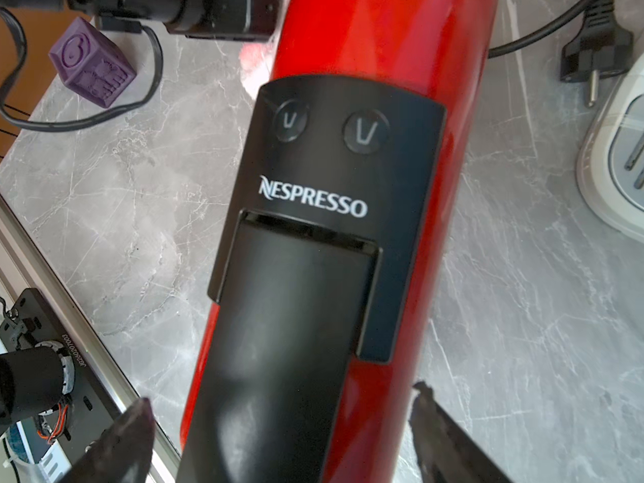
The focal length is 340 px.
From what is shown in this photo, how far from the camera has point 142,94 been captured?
0.367 meters

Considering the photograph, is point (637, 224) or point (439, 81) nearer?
point (439, 81)

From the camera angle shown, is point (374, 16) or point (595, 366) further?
point (595, 366)

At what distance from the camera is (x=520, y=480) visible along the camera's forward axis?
262 mm

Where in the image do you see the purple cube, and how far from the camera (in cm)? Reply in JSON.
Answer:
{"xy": [91, 64], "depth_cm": 32.8}

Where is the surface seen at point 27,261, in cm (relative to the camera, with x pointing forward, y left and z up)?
(38.2, 36.4, -2.3)

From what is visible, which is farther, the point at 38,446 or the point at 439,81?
the point at 38,446

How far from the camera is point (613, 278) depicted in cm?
26.0

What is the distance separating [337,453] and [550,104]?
288 millimetres

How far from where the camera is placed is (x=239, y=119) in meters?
0.336

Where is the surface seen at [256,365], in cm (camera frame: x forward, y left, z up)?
(9.5, 1.9, -3.2)

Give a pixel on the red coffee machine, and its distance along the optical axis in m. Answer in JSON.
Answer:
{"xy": [382, 18], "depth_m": 0.103}

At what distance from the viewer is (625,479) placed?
250mm

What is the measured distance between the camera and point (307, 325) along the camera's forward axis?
9.4 cm

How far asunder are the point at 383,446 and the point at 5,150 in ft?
2.024

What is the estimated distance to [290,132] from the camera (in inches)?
3.95

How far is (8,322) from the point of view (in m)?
0.366

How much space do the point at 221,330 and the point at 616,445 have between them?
0.926ft

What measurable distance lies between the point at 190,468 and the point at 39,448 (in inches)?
15.60
